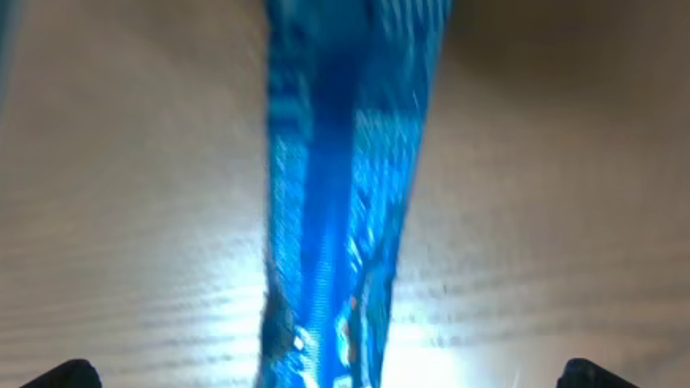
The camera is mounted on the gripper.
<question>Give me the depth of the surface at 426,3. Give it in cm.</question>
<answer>13.8cm or so.</answer>
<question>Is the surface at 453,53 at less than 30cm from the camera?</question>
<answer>yes</answer>
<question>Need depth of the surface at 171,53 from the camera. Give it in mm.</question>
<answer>I'd estimate 170mm.</answer>
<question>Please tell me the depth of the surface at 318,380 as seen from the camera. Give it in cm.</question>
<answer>Somewhere near 14.4cm.</answer>
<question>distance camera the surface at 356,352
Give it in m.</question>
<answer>Depth: 0.147m.</answer>
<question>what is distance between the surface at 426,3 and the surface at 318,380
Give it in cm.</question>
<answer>My estimate is 10.7cm.</answer>
